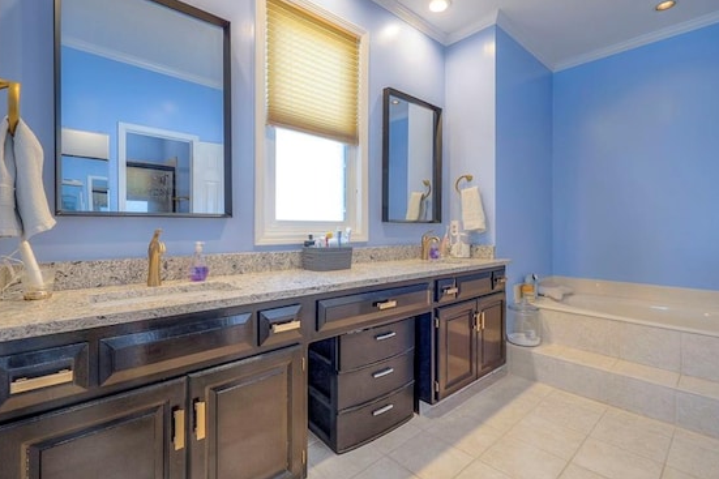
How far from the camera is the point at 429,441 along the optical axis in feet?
5.82

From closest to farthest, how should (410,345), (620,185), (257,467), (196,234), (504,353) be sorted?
(257,467), (196,234), (410,345), (504,353), (620,185)

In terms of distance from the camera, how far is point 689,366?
7.09ft

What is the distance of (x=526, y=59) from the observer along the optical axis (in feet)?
9.72

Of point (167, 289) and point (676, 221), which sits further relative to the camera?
point (676, 221)

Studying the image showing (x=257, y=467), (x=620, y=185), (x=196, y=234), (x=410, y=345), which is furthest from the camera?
(x=620, y=185)

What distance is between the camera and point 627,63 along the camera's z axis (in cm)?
298

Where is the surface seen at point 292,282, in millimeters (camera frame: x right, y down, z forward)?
(-281, 180, 1420)

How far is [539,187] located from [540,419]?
205 centimetres

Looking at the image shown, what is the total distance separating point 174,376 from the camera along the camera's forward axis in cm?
102

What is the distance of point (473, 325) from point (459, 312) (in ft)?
0.62

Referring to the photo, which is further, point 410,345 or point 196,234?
point 410,345

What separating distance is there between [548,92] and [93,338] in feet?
13.0

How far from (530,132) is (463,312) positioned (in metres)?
1.92

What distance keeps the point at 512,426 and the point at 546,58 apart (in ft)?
10.5

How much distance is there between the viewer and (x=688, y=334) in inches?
85.5

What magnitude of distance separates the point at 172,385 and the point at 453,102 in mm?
2748

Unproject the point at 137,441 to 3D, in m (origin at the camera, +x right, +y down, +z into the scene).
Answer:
(-0.63, 0.57, 0.96)

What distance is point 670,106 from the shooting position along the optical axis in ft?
9.20

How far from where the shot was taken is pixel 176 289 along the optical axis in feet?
4.50

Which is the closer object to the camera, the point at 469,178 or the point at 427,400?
the point at 427,400

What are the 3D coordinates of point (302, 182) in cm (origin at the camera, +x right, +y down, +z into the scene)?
(-35, -35, 202)

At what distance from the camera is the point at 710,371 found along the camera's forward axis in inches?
82.3
